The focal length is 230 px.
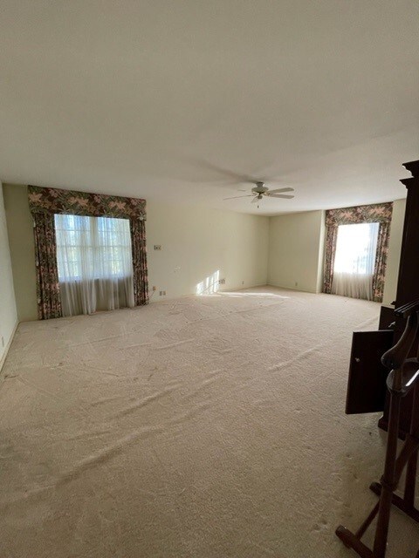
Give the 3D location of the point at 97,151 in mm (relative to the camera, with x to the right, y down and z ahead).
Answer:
(-1194, -1361, 2477)

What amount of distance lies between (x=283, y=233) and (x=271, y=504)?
270 inches

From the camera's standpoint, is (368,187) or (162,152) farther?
(368,187)

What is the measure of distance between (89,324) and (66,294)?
0.90 meters

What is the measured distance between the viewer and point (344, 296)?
608cm

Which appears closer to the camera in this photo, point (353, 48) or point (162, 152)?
point (353, 48)

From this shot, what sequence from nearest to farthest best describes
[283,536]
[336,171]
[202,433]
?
[283,536] → [202,433] → [336,171]

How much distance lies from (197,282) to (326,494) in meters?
5.16

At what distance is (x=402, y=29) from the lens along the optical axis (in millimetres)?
1085

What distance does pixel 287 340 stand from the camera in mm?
3328

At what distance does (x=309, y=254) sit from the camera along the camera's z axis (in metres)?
6.58

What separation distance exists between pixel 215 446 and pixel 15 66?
2.63 meters

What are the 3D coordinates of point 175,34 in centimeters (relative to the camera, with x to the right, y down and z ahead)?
(-16, -119, 113)

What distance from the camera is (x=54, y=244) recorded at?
414 centimetres

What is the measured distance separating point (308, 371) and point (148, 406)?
1687 millimetres

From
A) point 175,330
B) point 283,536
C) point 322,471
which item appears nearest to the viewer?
point 283,536

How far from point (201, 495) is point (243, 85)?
245 centimetres

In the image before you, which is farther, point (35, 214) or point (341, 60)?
point (35, 214)

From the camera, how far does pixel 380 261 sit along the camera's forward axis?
5332 millimetres

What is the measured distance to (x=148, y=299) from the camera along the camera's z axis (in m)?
5.36

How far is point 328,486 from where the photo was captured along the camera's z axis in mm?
1339

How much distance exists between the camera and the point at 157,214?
17.4 ft

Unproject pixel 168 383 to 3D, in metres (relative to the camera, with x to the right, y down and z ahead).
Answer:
(-0.40, 1.03, 2.30)
